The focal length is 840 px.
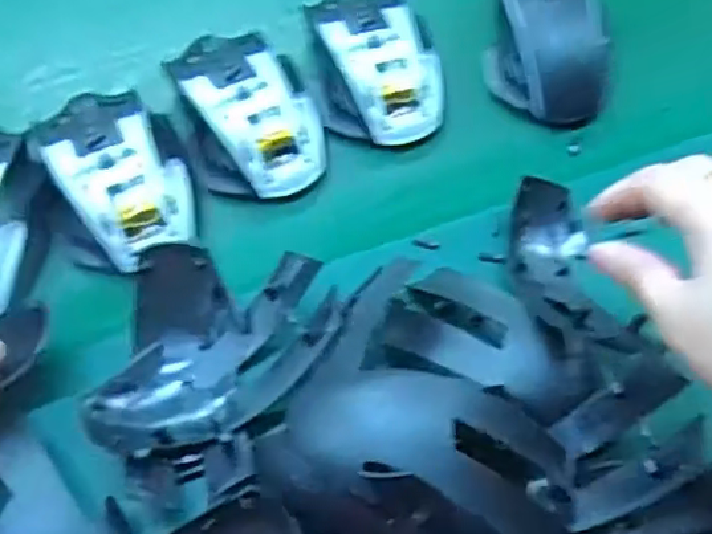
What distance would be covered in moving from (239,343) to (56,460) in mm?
92

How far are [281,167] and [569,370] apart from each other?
188 millimetres

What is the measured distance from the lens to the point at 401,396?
326 millimetres

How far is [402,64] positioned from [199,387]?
8.26 inches

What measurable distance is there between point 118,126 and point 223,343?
13.4 centimetres

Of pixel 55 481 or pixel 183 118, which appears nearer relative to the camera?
pixel 55 481

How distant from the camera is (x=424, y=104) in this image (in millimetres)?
470

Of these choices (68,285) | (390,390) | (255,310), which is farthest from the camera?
(68,285)

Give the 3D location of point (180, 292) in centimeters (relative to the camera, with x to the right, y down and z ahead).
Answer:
(-8.0, 1.2, 39.3)

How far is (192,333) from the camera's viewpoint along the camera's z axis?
392 millimetres

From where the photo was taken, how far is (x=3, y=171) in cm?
43.8

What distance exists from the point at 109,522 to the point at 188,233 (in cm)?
15.3

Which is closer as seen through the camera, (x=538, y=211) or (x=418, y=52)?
(x=538, y=211)

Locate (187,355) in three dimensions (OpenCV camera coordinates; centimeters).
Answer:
(-7.7, 4.1, 39.3)

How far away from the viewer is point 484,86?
49.0 cm

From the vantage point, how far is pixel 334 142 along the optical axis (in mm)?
479

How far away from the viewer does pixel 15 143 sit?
0.46m

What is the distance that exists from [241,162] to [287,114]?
37 millimetres

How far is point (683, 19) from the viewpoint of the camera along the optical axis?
0.55 metres

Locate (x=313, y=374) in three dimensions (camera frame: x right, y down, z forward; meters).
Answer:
(-0.018, 0.047, 0.367)

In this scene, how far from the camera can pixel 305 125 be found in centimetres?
45.9

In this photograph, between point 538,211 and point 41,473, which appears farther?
point 538,211

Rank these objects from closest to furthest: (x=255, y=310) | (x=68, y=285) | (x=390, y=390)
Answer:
(x=390, y=390), (x=255, y=310), (x=68, y=285)
